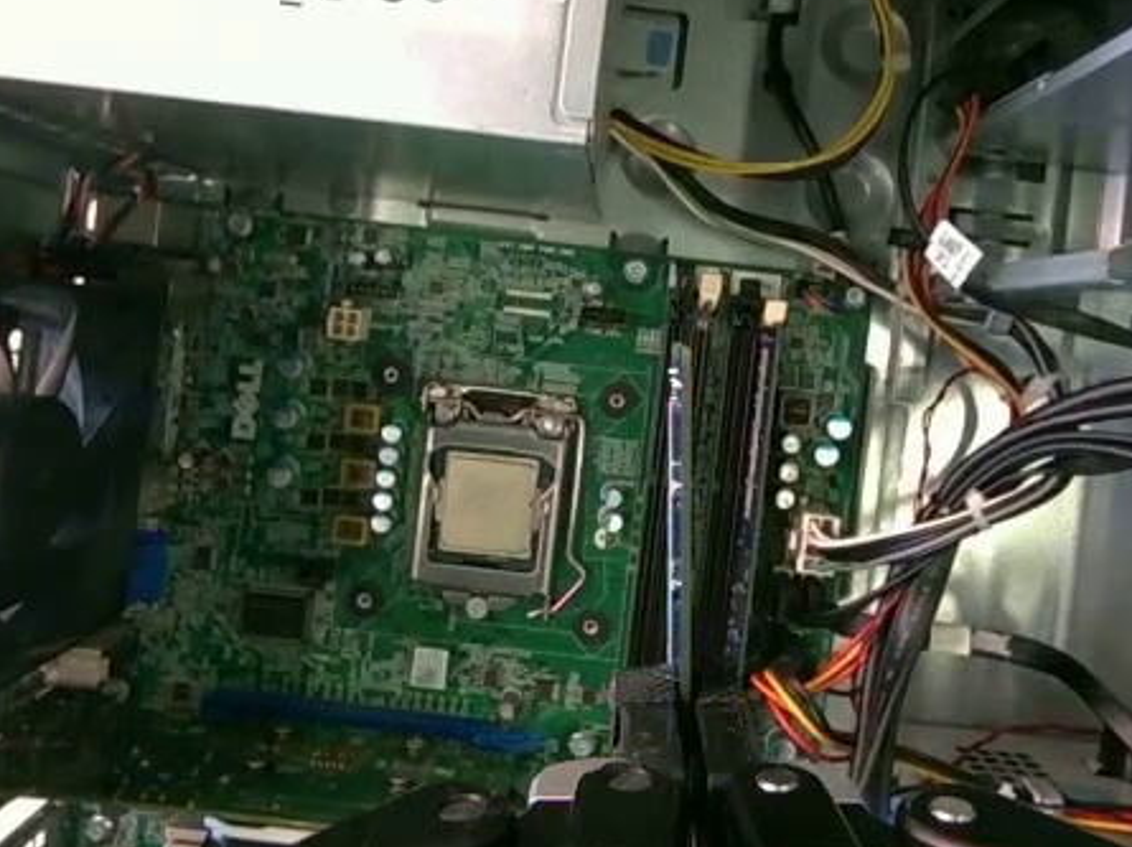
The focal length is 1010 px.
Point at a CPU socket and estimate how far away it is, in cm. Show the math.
Position in the image: (499, 494)
Opposite edges: (488, 595), (505, 390)
Size in the image = √((505 − 488)² + (595 − 390)²) = 206 px
Physical size ≈ 6.7 cm
Depth = focal length × physical size ÷ size in the image = 1010 × 6.7 ÷ 206 = 32.8 cm
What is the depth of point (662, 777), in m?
0.113
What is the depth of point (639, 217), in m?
0.342
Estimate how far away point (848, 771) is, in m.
0.272
